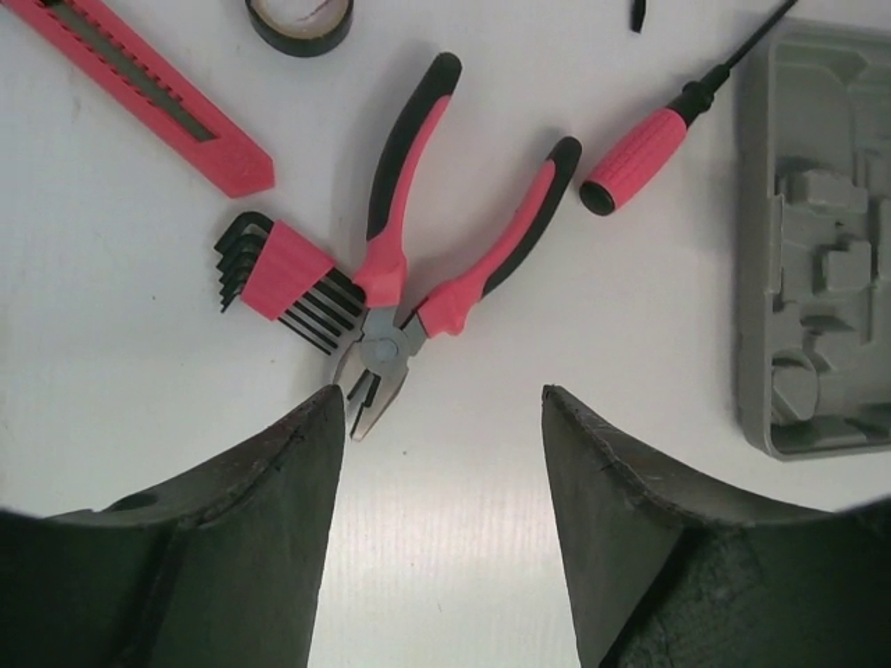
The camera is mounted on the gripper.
How far laterally do the gripper fingers have to travel to be aligned with the grey case at (815,96), in centimetres?
Answer: Right 18.8 cm
Figure out the distance from the fingertips to the pliers at (372,369). In centimetres, please.
Answer: Roughly 7.4 cm
What is the forward (approach-axis) distance from the jaw tips to the grey case at (815,96), in centimetres?
Answer: Roughly 18.3 cm
From the wrist camera view, is the screwdriver at (648,146) on the gripper's left side?
Answer: No
How deep is the screwdriver at (648,146) relative to the fingertips, in the gripper's pointing direction, in centimetres?
Answer: Roughly 13.2 cm
